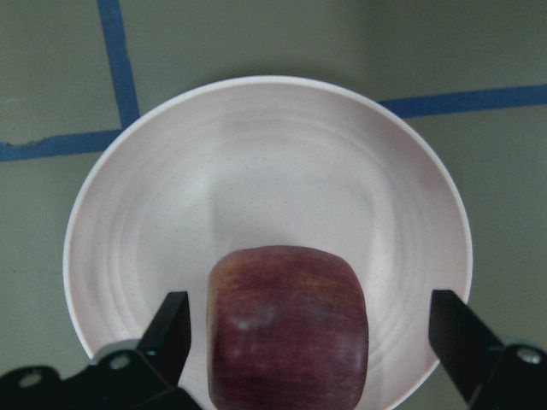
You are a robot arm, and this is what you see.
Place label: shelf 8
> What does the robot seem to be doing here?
picking up or placing a fruit
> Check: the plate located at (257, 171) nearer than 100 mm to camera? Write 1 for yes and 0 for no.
0
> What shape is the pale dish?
round
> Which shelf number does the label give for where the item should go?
The label says it should go on shelf 8.
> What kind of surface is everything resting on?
It is a plain greyish-green surface marked with strips of blue tape.
